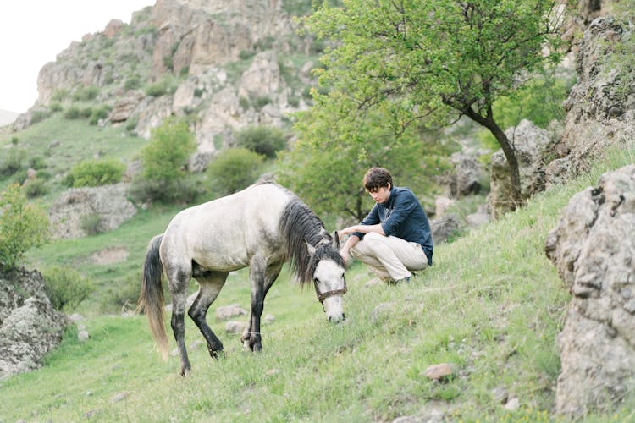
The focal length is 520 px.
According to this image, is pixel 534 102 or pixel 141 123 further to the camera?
pixel 141 123

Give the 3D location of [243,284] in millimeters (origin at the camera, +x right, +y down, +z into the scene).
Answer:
(-3542, 3502, 24734)

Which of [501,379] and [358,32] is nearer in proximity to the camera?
[501,379]

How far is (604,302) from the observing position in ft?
12.8

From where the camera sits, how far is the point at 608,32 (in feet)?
35.0

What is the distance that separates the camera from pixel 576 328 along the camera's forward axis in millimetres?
4020

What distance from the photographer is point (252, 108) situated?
7269 centimetres

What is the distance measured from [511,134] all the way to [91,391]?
15.3 meters

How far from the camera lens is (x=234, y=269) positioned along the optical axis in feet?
26.8

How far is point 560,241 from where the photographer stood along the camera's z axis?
472 cm

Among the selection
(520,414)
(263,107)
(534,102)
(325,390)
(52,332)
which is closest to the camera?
(520,414)

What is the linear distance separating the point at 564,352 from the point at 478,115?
1189 centimetres

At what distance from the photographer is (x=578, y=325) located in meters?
4.02

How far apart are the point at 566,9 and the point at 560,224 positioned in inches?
465

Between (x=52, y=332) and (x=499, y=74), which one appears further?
(x=52, y=332)

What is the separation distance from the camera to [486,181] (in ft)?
91.2

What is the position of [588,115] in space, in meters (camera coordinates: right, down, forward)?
(5.52, -1.96, 10.55)

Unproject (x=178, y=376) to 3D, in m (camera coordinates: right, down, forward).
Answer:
(-2.25, 2.66, 8.34)

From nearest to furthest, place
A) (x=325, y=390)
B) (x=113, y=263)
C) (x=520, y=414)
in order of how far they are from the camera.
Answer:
1. (x=520, y=414)
2. (x=325, y=390)
3. (x=113, y=263)

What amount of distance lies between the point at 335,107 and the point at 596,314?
1221 cm

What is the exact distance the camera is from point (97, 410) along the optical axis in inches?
301

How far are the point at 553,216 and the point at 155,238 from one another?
6298mm

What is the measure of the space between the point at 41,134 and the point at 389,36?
7144 cm
